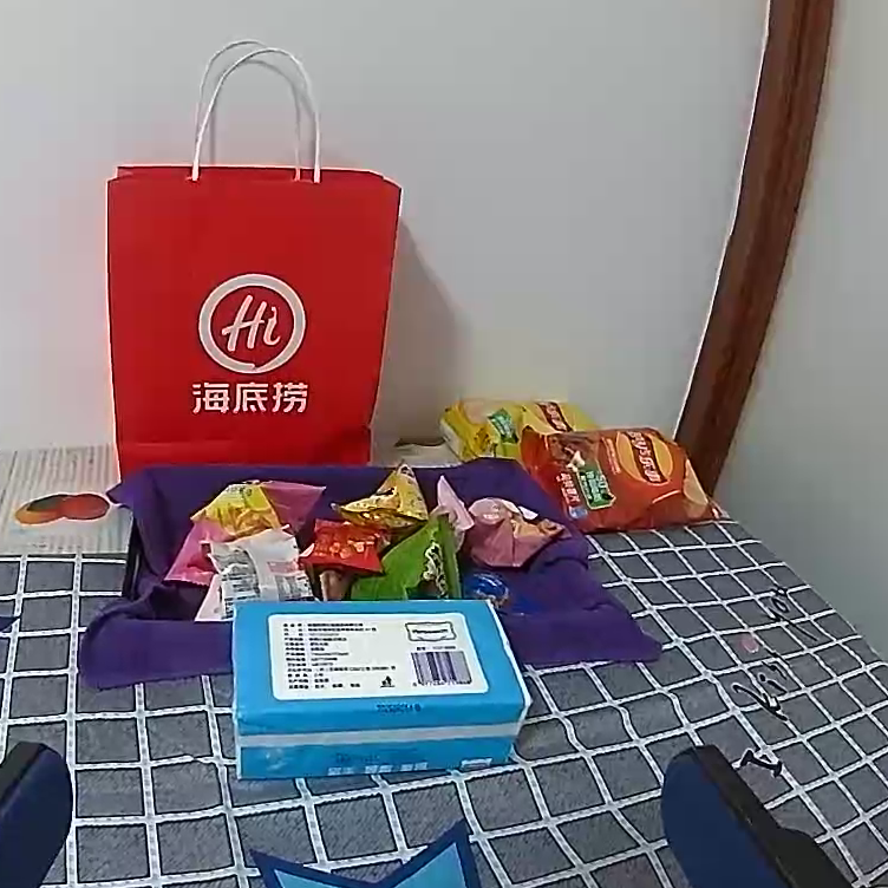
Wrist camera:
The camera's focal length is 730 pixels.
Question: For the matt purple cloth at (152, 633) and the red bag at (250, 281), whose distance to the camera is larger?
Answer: red bag

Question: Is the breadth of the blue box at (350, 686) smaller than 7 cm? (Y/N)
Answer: N.

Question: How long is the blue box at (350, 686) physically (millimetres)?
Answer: 156

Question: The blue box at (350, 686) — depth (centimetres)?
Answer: 37.2

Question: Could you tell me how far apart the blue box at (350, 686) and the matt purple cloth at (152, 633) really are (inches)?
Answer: 5.2

